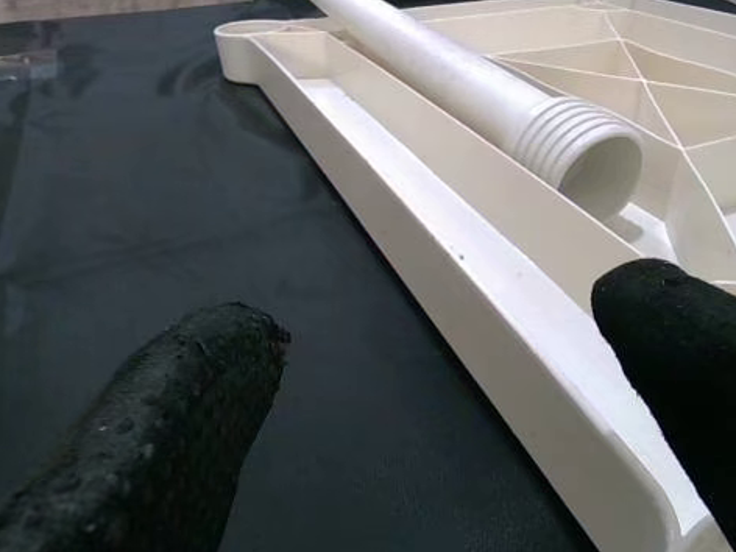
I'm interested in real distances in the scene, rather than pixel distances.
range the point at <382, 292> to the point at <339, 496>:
9.1 cm
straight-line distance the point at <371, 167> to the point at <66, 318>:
12.9 cm
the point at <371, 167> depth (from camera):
23.9 cm
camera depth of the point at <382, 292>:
24.6 cm
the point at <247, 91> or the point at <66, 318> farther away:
the point at <247, 91>
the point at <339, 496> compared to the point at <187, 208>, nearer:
the point at <339, 496>
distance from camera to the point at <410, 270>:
22.3 cm
